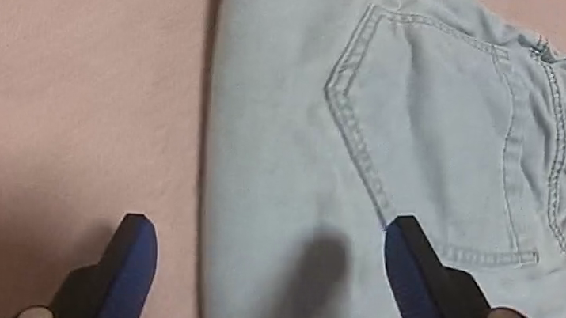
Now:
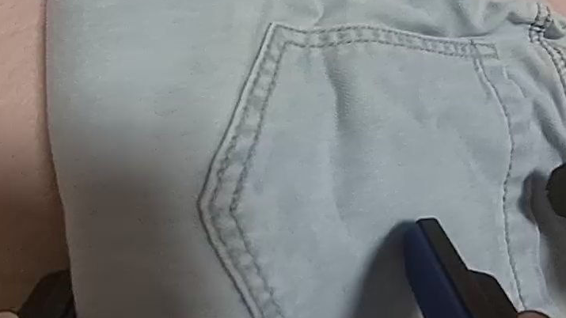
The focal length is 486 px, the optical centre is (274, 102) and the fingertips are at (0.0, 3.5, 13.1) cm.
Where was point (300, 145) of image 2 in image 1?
[388, 72]
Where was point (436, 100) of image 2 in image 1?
[469, 66]
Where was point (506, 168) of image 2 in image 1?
[507, 128]
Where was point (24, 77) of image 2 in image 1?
[197, 4]
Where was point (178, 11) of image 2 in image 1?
out of view
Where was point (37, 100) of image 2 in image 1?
[205, 21]
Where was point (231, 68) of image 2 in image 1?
[348, 20]
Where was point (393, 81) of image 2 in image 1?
[444, 48]
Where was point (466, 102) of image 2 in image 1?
[486, 75]
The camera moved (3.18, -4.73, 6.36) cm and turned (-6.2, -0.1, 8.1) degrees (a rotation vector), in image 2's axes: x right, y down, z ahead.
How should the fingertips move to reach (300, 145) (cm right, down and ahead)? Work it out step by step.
Match in image 1: (388, 72)
Lens distortion: small
Corrected for the turn = (388, 72) rotated by (6.2, 0.1, -8.1) degrees = (381, 3)
Parallax in y = 3 − 145 = -142 px
Pixels from centre = 3 − 102 = -99 px
Depth = (focal length × move down − pixels from centre × move ahead) / parallax = (486 × (-4.73) − (-99) × 6.36) / (-142) = (-2298.78 − (-629.64)) / (-142) = -1669.14 / (-142) = 11.8 cm
Right of the camera = (x − centre x) × depth / focal length = (300 − 274) × 11.8 / 486 = 0.6 cm
Down from the camera = (y − centre y) × depth / focal length = (145 − 102) × 11.8 / 486 = 1.0 cm
Offset = (right, down, depth) − fingertips = (0.6, 1.0, 11.8) − (0.0, 3.5, 13.1) = (0.6, -2.5, -1.3) cm
Between the fingers? no
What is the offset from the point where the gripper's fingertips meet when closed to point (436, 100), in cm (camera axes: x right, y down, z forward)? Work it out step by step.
Match in image 1: (469, 66)
Lens distortion: noticeable, but triangulation still works here
Corrected for the turn = (469, 66) rotated by (6.2, 0.1, -8.1) degrees = (462, -15)
Parallax in y = -15 − 100 = -115 px
Pixels from centre = -15 − 102 = -117 px
Depth = (focal length × move down − pixels from centre × move ahead) / parallax = (486 × (-4.73) − (-117) × 6.36) / (-115) = (-2298.78 − (-744.12)) / (-115) = -1554.66 / (-115) = 13.5 cm
Right of the camera ≈ 4.7 cm
Down from the camera ≈ -0.1 cm
Offset = (right, down, depth) − fingertips = (4.7, -0.1, 13.5) − (0.0, 3.5, 13.1) = (4.7, -3.6, 0.4) cm
Between the fingers? no
